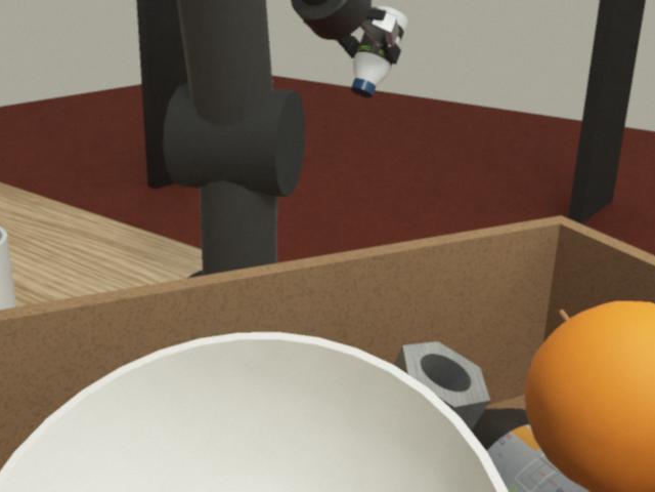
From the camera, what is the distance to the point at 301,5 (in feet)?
2.88

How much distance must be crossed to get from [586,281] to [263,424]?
245 millimetres

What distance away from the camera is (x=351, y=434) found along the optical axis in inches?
11.22

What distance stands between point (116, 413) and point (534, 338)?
300mm

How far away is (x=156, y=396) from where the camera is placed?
0.28 m

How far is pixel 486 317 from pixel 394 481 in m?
0.21

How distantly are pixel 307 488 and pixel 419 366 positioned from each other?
7.8cm

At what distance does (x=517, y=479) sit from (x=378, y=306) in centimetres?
12.2

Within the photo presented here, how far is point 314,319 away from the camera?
41.0 cm

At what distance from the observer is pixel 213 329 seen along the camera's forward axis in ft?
1.26

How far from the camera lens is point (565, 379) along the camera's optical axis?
11.69 inches

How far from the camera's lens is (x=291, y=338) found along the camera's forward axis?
28.1cm

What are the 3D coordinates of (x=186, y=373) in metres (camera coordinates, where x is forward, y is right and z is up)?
(0.285, -0.052, -0.047)

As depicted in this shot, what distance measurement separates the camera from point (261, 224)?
540 mm

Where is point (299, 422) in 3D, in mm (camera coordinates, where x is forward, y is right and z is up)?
(292, -11, -66)

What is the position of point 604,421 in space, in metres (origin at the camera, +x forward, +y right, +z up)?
(0.285, 0.101, -0.064)

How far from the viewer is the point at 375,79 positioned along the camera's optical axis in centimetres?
99.2

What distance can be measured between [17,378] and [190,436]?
0.10 m
